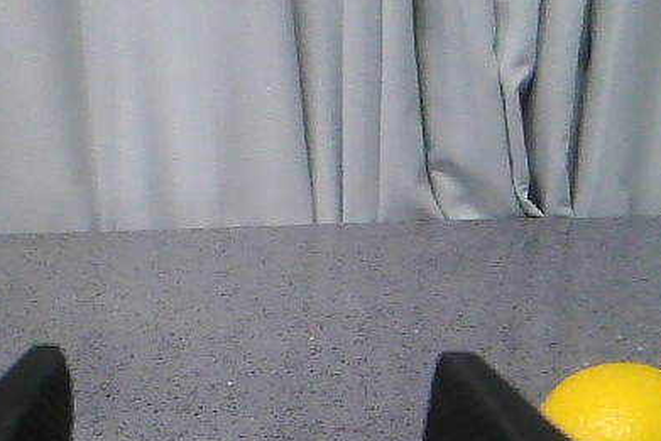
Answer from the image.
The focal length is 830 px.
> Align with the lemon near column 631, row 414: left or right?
Right
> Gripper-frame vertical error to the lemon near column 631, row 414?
Down: 5.7 in
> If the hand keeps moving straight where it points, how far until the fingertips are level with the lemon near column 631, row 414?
7.5 in
